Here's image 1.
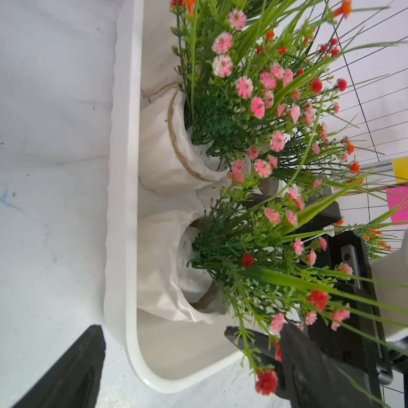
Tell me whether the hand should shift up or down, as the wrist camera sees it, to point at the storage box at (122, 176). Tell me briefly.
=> The answer is up.
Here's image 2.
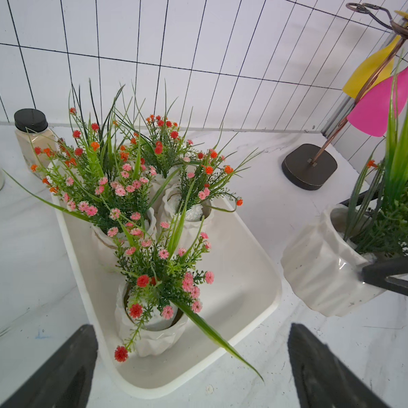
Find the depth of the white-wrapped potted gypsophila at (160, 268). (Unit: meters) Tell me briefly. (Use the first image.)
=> I'd say 0.163 metres.
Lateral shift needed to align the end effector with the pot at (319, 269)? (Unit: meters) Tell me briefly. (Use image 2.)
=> 0.129 metres right, approximately.
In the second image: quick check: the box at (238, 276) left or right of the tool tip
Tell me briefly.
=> Right, judging by the image.
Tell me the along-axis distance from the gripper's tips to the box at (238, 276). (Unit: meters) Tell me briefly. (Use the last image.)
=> Around 0.236 metres forward.
